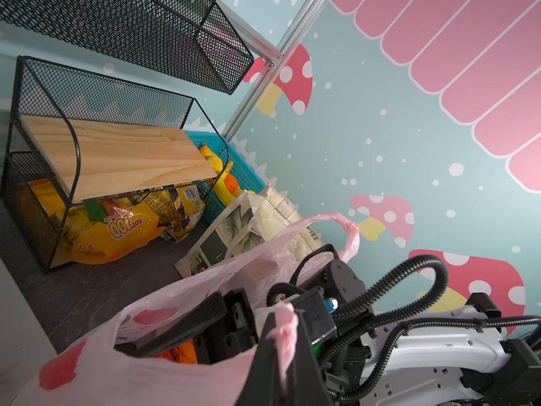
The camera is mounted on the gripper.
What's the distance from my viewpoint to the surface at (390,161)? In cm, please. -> Around 62.3cm.
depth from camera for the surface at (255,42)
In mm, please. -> Around 609mm.
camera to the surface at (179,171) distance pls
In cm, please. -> Around 47.9cm.
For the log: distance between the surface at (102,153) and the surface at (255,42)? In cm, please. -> Around 46.3cm.
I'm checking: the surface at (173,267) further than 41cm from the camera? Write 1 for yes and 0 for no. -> 1
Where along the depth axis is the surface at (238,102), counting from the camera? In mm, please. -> Around 786mm.
